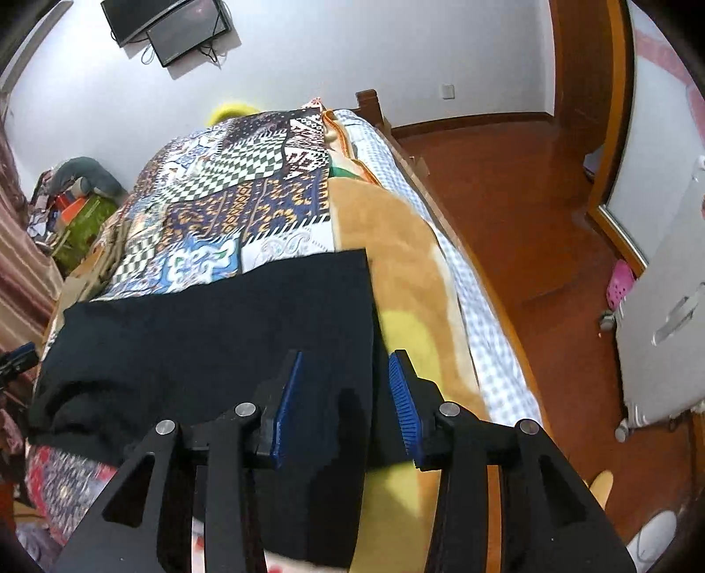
Pixel column 181, row 321 appears at a camera distance of 20.2 centimeters.
Along the camera's viewing axis, pixel column 325, row 271 is 22.1 centimeters out.
The depth of pixel column 249, row 108 is 115.6 centimeters.
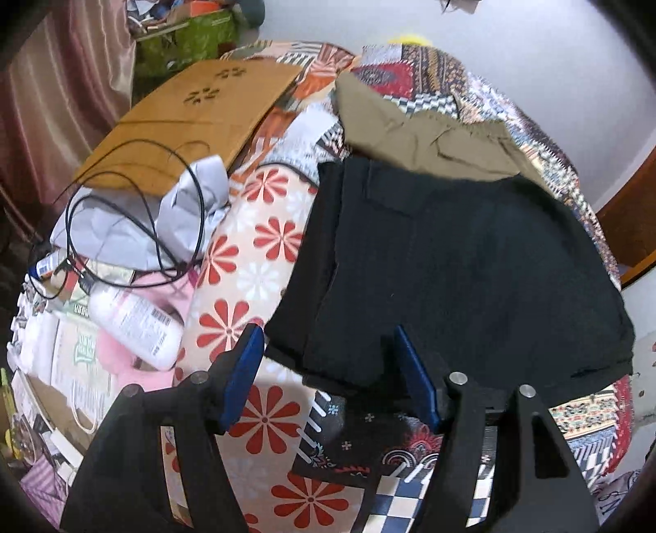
Pixel column 269, row 403 appears at a camera distance of 12.2 centimeters.
Along the camera's viewing axis, pixel column 207, row 309 is 13.9 centimeters out.
The depth of pixel column 265, row 90 is 42.1 centimeters.
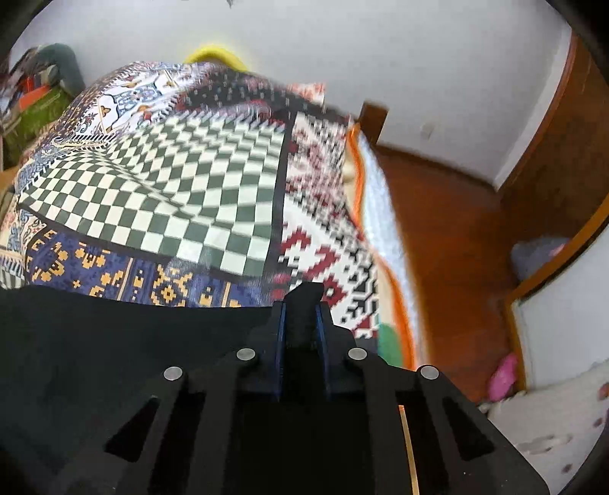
Pixel column 391, row 161 appears at a camera distance of 127.6 centimeters.
Along the camera's viewing axis, pixel column 275, row 337 is 8.8 centimeters out.
The depth of pixel column 376, row 71 is 88.4 centimeters.
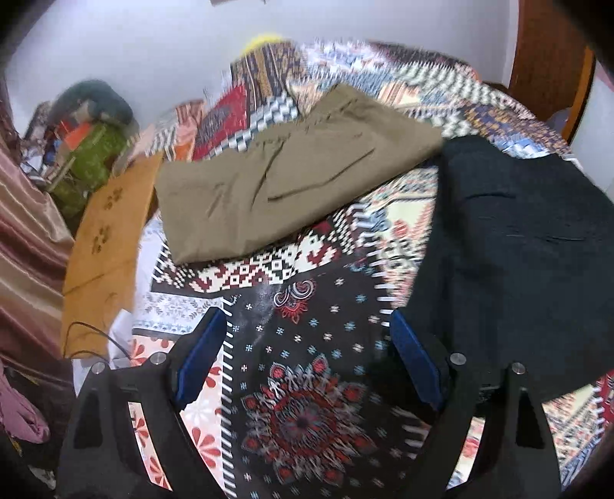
Pixel column 276, row 116 appears at a camera distance of 34.0 centimeters.
Along the camera's viewing axis, pixel column 170, row 223 is 24.2 centimeters out.
The depth of pixel column 436, row 156 is 20.6 centimeters.
